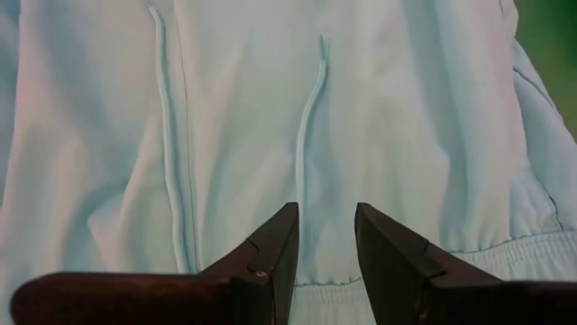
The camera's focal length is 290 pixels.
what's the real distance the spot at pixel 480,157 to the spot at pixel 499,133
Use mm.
16

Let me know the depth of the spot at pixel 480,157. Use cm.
14.5

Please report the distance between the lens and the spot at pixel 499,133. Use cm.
14.5

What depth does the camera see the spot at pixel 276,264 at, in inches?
2.4

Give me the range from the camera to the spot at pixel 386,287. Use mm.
75

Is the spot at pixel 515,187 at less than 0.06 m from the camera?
no

